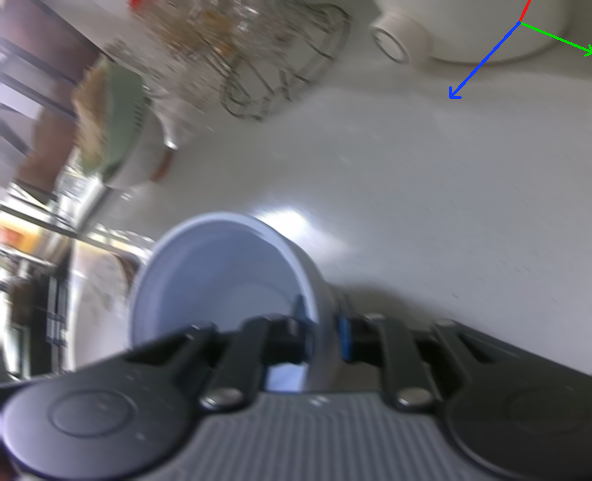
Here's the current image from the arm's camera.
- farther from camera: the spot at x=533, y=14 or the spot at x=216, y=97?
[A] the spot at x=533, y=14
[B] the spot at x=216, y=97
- [B] the spot at x=216, y=97
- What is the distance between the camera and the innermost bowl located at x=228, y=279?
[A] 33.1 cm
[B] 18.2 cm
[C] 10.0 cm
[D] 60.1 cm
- [B] 18.2 cm
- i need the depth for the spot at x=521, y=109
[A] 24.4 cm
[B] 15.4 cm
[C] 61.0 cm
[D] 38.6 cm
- [B] 15.4 cm
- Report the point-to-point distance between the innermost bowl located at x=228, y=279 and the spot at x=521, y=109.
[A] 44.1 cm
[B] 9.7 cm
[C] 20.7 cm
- [C] 20.7 cm
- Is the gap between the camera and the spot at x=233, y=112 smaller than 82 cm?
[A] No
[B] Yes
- [B] Yes
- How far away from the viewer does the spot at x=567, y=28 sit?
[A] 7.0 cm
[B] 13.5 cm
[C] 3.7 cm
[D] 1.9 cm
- [B] 13.5 cm
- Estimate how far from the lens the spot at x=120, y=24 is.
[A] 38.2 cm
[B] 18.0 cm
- [A] 38.2 cm
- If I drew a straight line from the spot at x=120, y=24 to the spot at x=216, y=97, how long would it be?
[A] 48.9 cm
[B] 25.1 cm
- [B] 25.1 cm
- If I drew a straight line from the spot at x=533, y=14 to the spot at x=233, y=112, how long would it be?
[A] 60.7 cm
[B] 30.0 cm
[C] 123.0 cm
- [B] 30.0 cm
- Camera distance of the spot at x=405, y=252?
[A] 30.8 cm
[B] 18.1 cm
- [B] 18.1 cm
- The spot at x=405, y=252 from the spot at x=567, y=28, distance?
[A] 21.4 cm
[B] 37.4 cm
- [A] 21.4 cm
